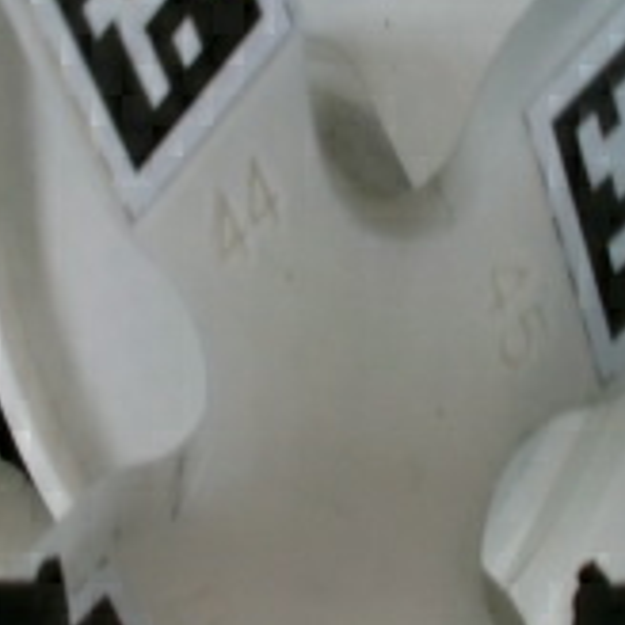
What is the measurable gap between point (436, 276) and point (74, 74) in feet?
0.154

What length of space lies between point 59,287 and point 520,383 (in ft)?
0.480

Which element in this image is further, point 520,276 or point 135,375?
point 135,375

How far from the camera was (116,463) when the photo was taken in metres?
0.197

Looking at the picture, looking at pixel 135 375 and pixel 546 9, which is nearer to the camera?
pixel 546 9

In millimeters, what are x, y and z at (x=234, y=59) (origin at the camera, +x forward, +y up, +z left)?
(71, 17, 9)

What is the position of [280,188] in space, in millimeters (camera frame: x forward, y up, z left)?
(73, 9, 4)

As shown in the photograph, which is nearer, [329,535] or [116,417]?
[329,535]

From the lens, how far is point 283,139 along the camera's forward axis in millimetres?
72

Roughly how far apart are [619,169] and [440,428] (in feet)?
0.094

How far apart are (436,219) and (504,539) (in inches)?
5.58

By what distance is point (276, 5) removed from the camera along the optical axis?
0.229ft

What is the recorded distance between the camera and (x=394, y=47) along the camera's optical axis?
0.575ft

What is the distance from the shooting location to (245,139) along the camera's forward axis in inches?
2.85

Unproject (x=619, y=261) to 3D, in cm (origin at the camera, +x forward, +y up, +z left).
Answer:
(8.0, 0.4, -3.9)

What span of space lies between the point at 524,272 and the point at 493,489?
18mm

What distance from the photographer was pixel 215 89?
0.234ft

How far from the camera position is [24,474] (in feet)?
0.660

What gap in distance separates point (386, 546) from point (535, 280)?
0.093ft

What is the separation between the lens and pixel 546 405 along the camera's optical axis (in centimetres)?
8.2

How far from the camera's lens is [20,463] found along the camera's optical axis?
0.658ft
